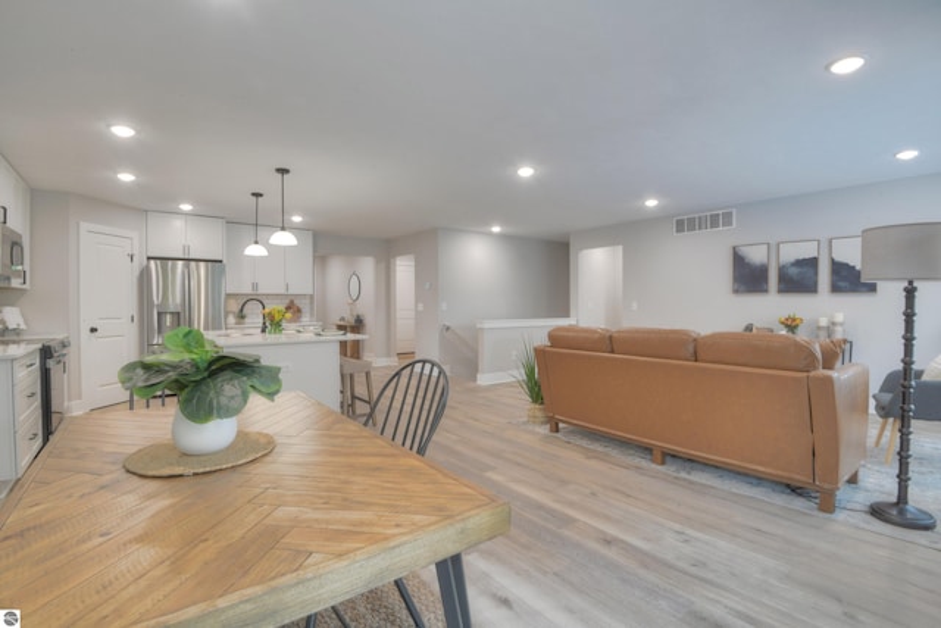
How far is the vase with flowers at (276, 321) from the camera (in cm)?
418.4
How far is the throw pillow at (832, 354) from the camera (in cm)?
253.1
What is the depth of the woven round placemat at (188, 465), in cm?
115.2
